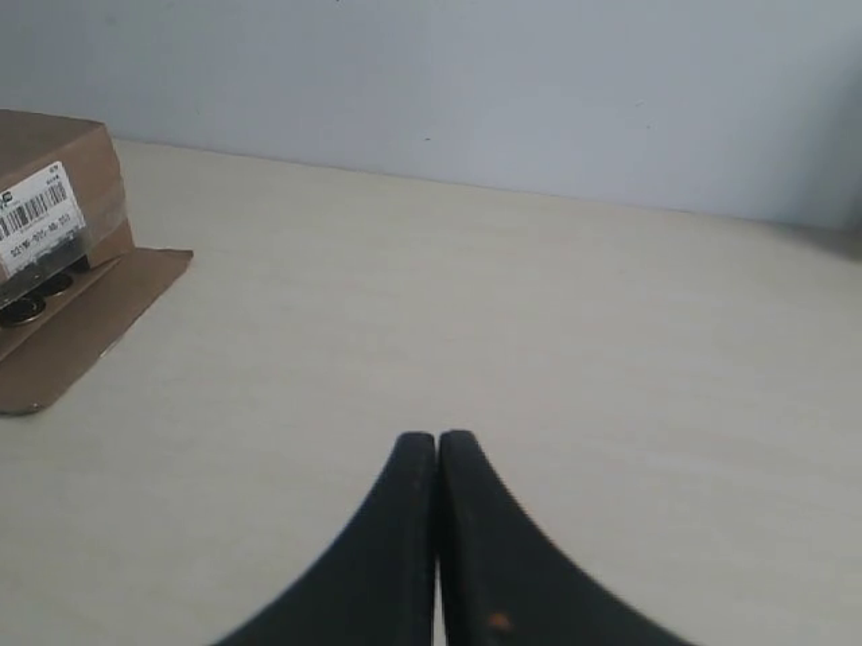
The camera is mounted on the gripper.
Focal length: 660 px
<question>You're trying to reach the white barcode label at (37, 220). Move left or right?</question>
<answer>Left.</answer>
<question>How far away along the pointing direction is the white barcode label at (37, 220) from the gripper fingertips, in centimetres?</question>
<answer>30.4 cm.</answer>
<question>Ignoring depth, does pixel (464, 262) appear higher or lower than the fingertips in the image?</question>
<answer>Higher.</answer>
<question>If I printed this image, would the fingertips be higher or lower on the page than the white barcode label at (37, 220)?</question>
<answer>Lower.</answer>
